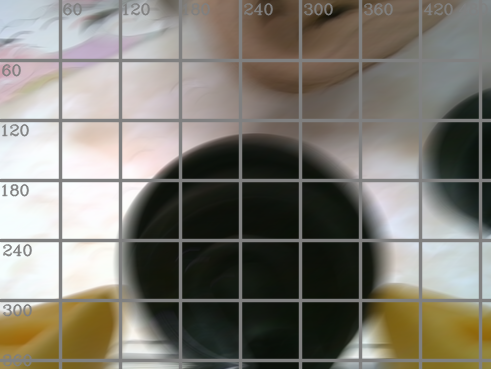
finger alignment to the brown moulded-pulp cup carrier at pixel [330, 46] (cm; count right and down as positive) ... [3.1, -7.1]
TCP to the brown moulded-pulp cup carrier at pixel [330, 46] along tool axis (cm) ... 5.5
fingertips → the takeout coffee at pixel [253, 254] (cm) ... 1.6
